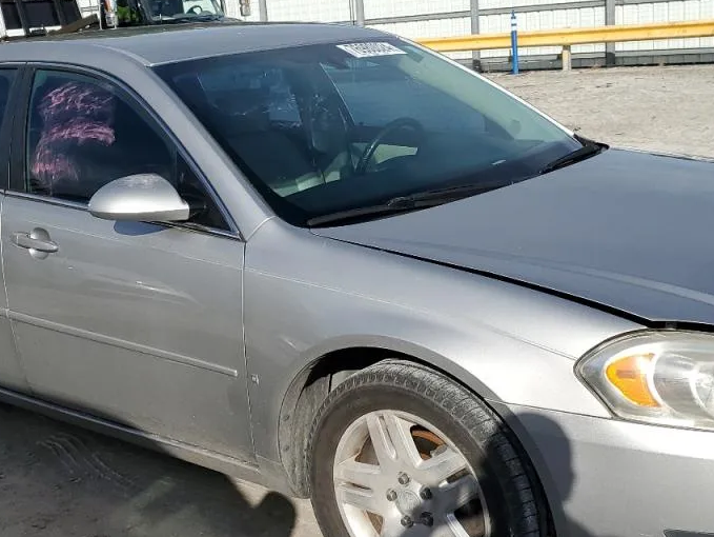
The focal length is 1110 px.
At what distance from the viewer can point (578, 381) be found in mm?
2575

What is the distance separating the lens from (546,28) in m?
23.6

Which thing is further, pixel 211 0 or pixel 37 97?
pixel 211 0

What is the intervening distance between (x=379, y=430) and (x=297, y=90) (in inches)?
54.2

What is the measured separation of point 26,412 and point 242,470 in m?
1.85

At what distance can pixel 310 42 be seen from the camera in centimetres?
411

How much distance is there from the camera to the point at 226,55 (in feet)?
12.8

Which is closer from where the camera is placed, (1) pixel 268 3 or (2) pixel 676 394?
(2) pixel 676 394

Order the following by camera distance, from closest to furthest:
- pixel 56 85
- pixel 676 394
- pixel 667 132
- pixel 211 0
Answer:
pixel 676 394 → pixel 56 85 → pixel 667 132 → pixel 211 0

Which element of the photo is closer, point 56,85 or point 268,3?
point 56,85

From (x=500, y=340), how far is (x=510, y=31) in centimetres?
2121

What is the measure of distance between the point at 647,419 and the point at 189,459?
165cm

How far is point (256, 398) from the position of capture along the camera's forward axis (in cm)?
323

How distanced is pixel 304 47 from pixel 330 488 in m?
1.72

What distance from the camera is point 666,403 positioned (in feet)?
8.25

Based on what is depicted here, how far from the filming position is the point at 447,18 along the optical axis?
24.7 metres

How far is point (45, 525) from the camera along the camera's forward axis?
383 cm

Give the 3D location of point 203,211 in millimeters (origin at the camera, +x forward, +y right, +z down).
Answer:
(3359, -463, -171)

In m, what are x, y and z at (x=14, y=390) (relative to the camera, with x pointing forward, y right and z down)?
(4.14, -1.29, 0.46)

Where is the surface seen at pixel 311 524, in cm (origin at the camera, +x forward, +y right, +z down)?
(367, -15, 86)

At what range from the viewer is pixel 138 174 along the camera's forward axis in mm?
3527

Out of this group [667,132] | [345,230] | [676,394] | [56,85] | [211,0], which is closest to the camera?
[676,394]

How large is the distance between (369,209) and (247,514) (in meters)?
1.21
